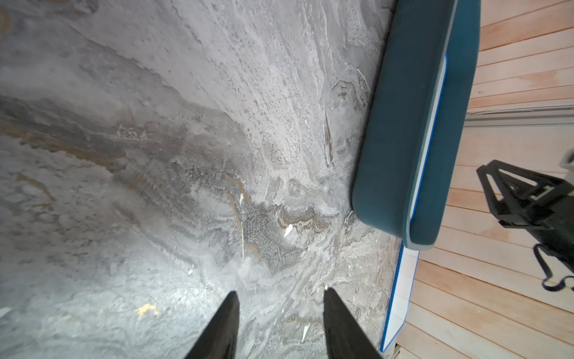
How do the surface at (198,138) and the dark teal storage box at (404,124) compare, which is closer to the camera?
The surface at (198,138).
For this photo, is the surface at (350,105) or the surface at (208,18) closer to the camera?
The surface at (208,18) is the nearer one.
which one closer to camera, the surface at (128,264) or the surface at (502,178)?
the surface at (128,264)
Can you tell how far the surface at (448,270) is from the camera? Give it in cm.
62.5 cm from the camera.
Compute the depth of the surface at (106,15) in camera coordinates. Give it in cm.
Roughly 8.5 cm.
